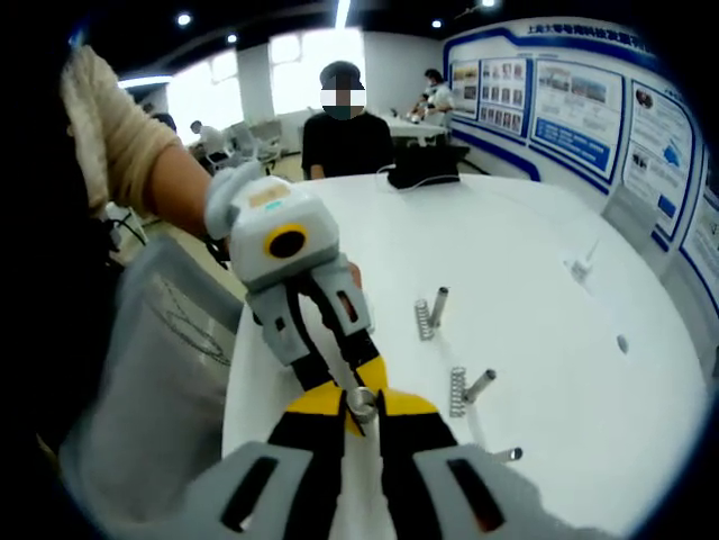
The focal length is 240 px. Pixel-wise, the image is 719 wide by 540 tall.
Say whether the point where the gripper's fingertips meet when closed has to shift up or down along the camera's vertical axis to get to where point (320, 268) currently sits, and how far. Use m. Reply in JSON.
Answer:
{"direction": "up", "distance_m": 0.069}

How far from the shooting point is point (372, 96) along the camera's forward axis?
337.2cm

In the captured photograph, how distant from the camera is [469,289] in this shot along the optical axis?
0.32 meters

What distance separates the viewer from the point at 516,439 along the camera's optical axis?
6.25 inches

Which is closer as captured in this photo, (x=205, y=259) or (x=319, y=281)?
(x=319, y=281)

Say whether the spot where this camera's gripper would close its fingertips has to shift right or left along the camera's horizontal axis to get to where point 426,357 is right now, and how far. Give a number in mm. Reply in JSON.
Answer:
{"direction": "right", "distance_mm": 65}

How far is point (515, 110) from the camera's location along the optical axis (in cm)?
187.1

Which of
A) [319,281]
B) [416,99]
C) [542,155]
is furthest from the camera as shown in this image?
[416,99]

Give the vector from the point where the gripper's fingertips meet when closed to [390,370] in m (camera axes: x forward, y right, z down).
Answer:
(0.110, 0.024, 0.036)

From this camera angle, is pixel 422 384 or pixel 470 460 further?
pixel 422 384

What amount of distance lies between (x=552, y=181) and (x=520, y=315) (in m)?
2.53

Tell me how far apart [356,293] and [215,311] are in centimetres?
22.2

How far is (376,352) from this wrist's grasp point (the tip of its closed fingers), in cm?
3.5

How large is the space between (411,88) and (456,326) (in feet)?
15.58

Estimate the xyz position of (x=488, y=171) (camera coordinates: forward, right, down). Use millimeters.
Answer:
(2895, 1850, -1581)

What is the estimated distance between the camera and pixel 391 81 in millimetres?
3187

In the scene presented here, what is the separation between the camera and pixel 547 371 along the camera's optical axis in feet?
0.68

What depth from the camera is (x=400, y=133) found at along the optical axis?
1729 mm

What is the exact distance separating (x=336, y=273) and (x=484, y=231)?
0.38 metres

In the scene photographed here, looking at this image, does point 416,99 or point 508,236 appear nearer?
point 508,236

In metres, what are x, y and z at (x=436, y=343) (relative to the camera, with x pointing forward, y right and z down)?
(0.256, 0.084, 0.075)

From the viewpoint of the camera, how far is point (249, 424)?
186 millimetres

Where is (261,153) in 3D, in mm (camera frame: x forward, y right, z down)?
(2188, -1139, -1386)

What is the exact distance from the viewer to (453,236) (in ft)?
1.36

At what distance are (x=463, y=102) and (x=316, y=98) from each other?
102.25 inches

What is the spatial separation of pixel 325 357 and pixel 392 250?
0.21 metres

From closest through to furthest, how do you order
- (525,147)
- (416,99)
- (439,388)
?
1. (439,388)
2. (525,147)
3. (416,99)
